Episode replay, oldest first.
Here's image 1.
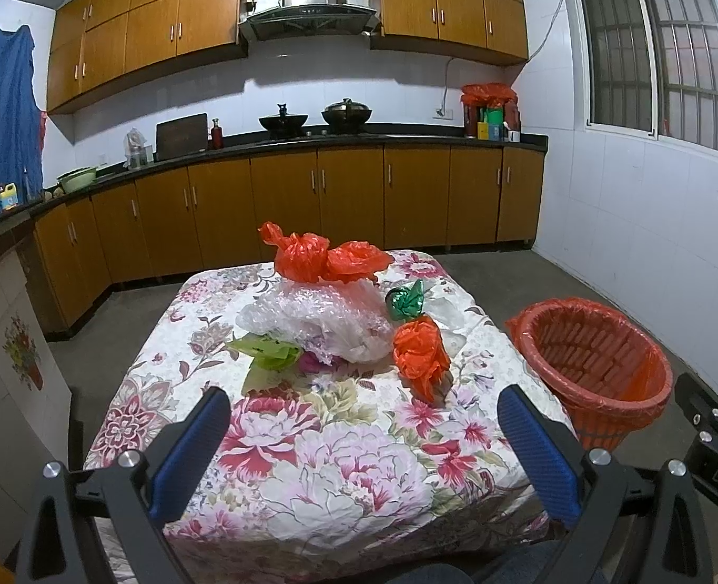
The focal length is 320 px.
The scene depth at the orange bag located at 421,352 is 338 millimetres.
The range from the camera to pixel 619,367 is 451 millimetres.
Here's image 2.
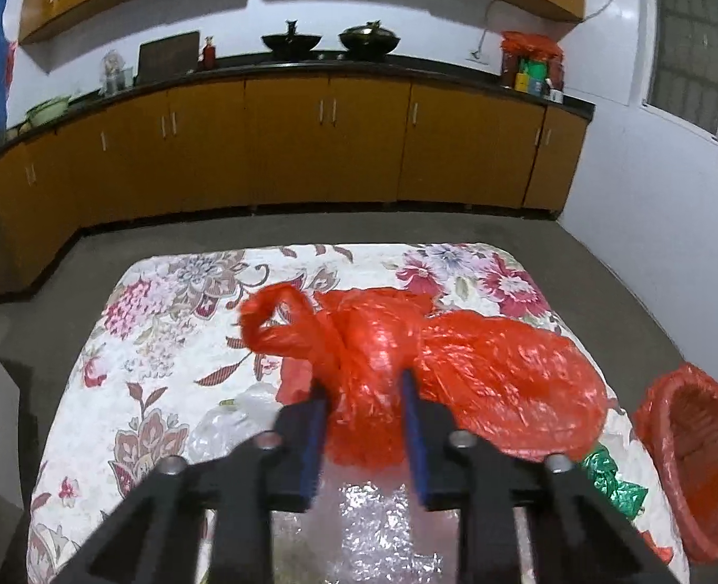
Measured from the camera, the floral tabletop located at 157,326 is 292 millimetres away.
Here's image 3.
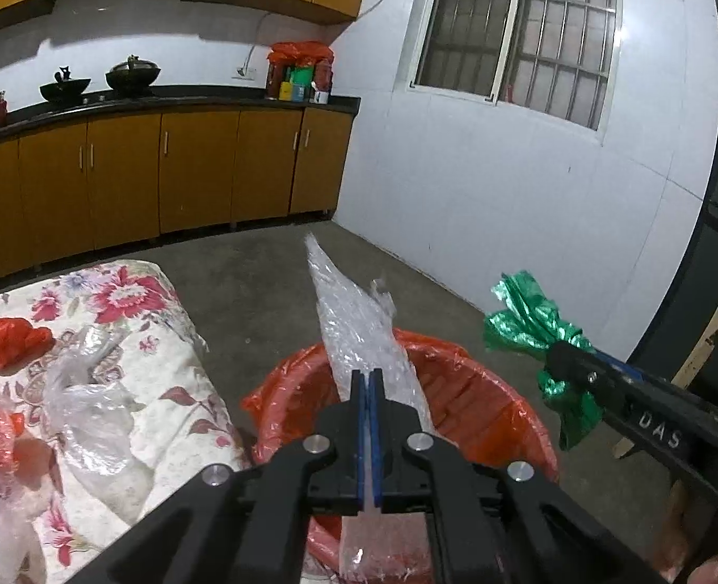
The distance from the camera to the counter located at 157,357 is 270 millimetres.
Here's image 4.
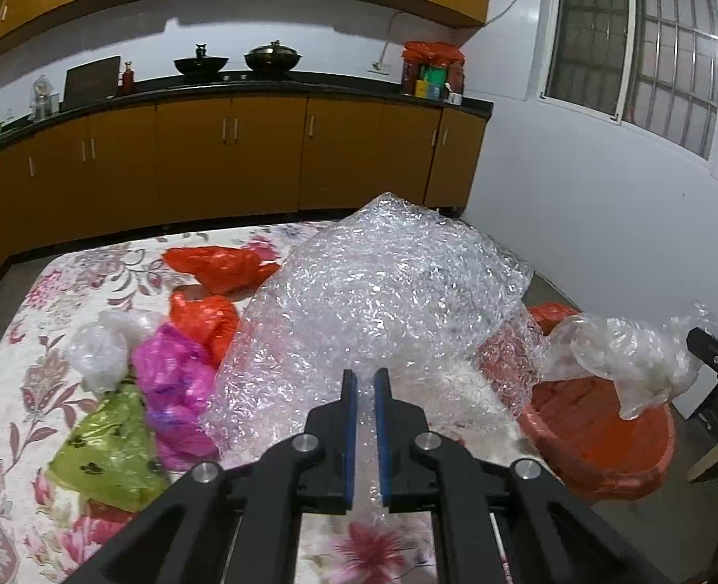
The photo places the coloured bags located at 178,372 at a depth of 195 millimetres.
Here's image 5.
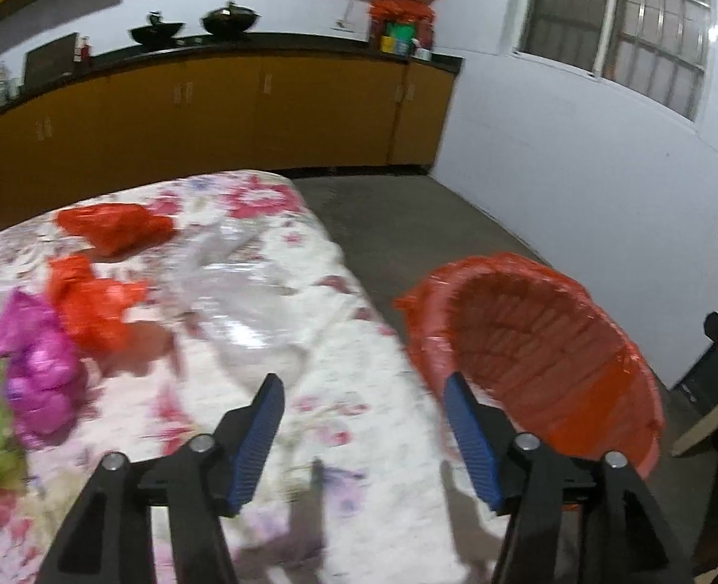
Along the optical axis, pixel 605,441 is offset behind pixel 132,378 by 85 millimetres.
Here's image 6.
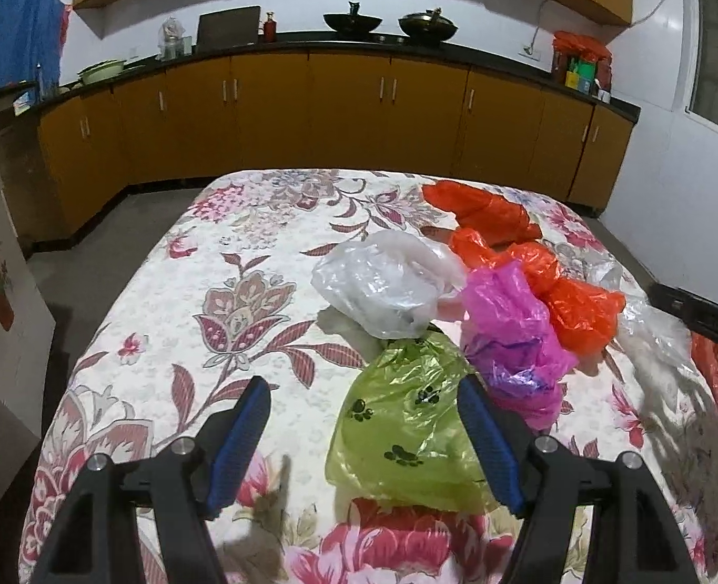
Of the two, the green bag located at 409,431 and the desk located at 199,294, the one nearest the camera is the green bag.
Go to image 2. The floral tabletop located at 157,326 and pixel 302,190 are 1365 millimetres apart.
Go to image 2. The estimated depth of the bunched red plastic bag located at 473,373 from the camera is 117 millimetres.
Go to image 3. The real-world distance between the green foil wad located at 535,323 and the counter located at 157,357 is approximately 324 millimetres.
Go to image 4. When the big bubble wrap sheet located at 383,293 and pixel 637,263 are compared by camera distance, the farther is pixel 637,263.
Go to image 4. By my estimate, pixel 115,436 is 163 millimetres from the camera.
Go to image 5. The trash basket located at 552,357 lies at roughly 377 millimetres from the camera.
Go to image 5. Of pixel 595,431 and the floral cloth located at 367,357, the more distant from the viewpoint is pixel 595,431.
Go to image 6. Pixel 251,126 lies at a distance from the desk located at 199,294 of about 1495 millimetres.
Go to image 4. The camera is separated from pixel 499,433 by 233 millimetres.
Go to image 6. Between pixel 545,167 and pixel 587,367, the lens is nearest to pixel 587,367.
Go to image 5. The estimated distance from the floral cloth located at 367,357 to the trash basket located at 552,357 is 306 millimetres.
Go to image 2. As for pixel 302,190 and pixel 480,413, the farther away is pixel 302,190.
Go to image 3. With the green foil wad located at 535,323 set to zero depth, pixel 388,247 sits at 1745 millimetres.
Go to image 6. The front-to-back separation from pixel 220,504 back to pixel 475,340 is 113 millimetres.
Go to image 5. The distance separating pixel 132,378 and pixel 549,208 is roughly 1694 millimetres.
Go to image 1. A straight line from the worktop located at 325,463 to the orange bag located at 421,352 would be 152 millimetres long.
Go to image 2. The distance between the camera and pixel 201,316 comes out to 307 millimetres.
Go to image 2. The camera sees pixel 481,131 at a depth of 1452 millimetres.
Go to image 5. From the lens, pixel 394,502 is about 143 millimetres away.
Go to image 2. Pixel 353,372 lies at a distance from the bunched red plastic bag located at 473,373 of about 50 millimetres.
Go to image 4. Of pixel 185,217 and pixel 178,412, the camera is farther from pixel 185,217.
